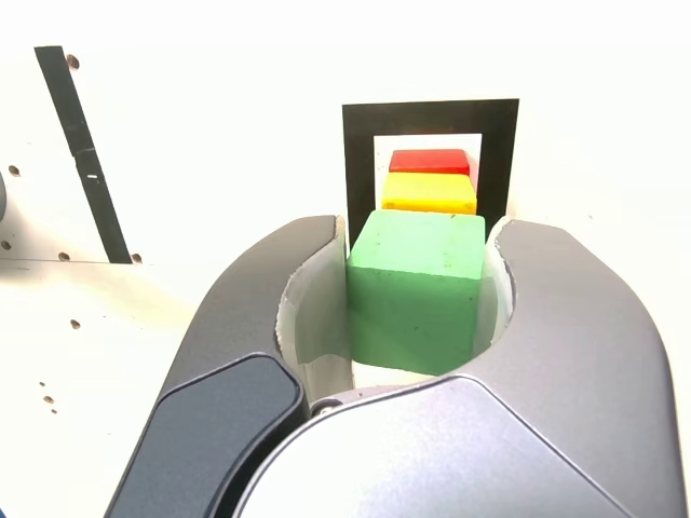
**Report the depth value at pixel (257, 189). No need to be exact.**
28 cm

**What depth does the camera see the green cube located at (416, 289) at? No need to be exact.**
11 cm

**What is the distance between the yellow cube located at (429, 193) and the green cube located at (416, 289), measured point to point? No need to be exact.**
8 cm

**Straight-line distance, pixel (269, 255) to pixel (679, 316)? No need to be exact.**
29 cm

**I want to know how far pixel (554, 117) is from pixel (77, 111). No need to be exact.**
29 cm

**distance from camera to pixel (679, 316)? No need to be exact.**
27 cm

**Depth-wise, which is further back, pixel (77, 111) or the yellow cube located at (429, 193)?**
pixel (77, 111)

